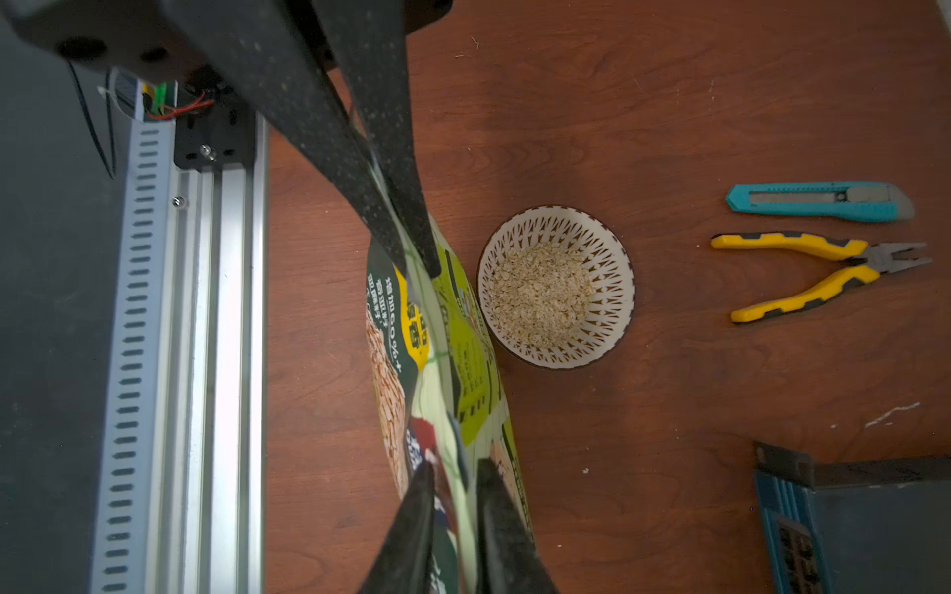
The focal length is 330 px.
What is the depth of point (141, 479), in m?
0.267
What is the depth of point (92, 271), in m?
0.295
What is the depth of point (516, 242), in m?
0.275
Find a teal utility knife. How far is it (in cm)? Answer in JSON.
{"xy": [853, 201], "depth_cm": 30.3}
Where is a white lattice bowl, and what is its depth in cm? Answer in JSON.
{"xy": [566, 225], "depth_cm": 27.1}
